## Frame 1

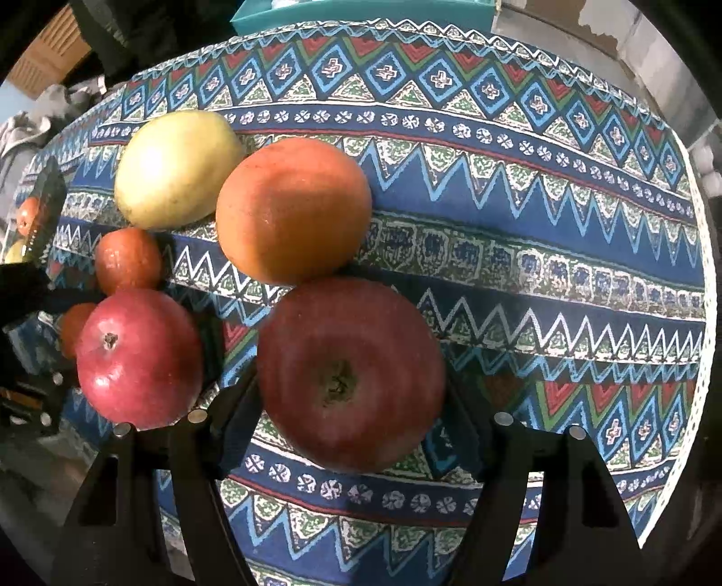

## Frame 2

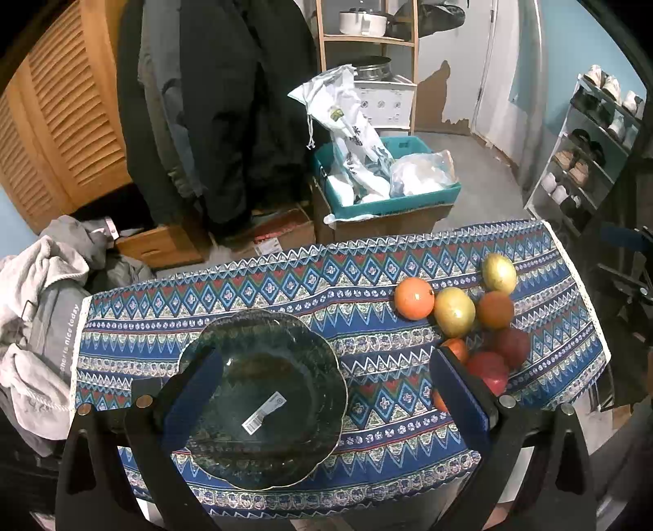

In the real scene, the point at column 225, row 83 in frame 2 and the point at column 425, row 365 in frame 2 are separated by 0.596 meters, point to point.
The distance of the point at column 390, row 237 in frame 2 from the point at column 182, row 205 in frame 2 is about 0.512 meters.
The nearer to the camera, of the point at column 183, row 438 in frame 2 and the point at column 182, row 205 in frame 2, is the point at column 183, row 438 in frame 2.
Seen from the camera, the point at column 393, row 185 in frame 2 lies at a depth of 0.578 meters.
